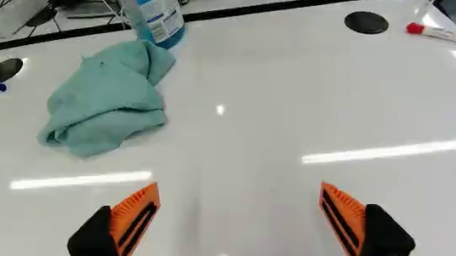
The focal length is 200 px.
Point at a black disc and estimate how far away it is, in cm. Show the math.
Pixel: (361, 21)
Opposite edges: (344, 22), (387, 22)
Span in the image = 387 - 344 = 43 px
Actual span: about 9.1 cm
Distance = focal length * actual span / span in the image = 200 * 9.1 / 43 = 42.3 cm
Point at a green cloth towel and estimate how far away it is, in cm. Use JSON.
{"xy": [108, 102], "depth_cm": 30.2}
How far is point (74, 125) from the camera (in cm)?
30.2
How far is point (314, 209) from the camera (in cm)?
24.9
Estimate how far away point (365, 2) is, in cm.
48.9
